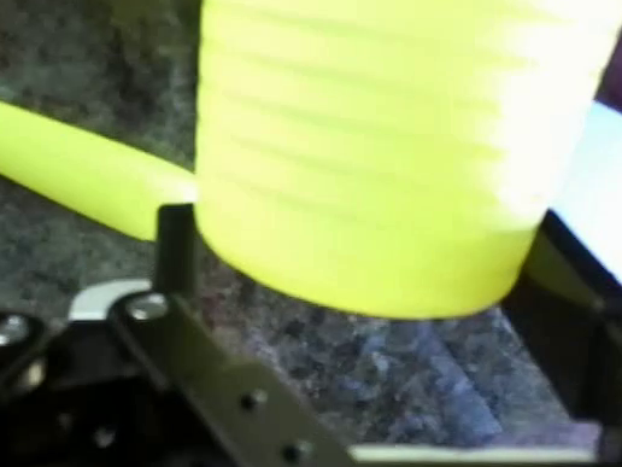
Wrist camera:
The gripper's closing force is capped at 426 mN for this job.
Question: So how far away from us is the yellow cup located at (412, 54) in this picture? Tell me briefly.
Answer: Roughly 12.4 centimetres from the viewpoint.

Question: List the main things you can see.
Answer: Cup, gripper jaws, long yellow-green object, speckled surface, pale blue object

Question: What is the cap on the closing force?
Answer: 426 mN

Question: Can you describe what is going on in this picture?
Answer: A bright yellow-green ridged cup sits between the dark jaws of a gripper, above a mottled dark surface. A long object of a similar colour lies to the left, and something pale blue shows at the right edge. The image is somewhat blurry, with a strong glare on the right side of the cup.

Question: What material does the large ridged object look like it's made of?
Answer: Plastic, by the look of it

